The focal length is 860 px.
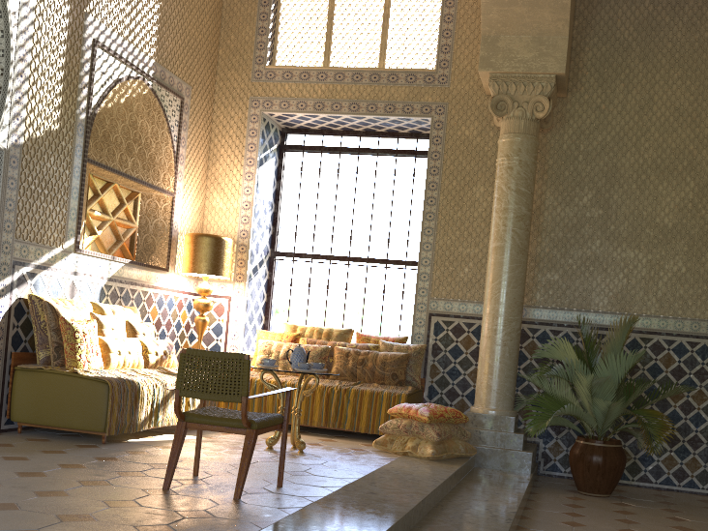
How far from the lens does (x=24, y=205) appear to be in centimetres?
999

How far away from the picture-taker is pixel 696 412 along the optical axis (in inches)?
476

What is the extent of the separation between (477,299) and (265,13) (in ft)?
19.2

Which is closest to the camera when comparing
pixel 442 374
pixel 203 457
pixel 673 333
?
pixel 203 457

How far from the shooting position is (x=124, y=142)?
12.0m

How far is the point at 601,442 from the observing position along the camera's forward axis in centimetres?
1093

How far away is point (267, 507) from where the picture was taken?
6.74 m

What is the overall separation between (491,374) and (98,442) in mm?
5416

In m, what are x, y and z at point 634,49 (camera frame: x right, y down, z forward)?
(4.18, -3.19, 12.92)

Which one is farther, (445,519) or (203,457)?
(203,457)

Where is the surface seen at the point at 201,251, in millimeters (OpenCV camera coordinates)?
(-2289, -190, 13129)

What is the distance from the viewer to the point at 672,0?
42.2ft

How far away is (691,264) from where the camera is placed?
12352mm

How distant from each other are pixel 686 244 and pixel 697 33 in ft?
10.1

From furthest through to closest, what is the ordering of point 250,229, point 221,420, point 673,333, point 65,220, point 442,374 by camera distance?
1. point 250,229
2. point 442,374
3. point 673,333
4. point 65,220
5. point 221,420

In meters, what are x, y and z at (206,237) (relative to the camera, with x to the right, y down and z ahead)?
(-2.22, -0.41, 13.14)

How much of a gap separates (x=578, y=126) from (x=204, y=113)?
5935 mm

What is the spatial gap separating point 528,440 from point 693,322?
2.96 meters

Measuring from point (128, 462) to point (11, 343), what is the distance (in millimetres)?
2430

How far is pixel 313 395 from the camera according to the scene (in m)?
12.2

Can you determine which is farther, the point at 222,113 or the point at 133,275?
the point at 222,113

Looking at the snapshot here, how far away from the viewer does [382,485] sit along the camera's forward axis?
27.3 ft

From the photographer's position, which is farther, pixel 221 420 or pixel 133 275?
pixel 133 275
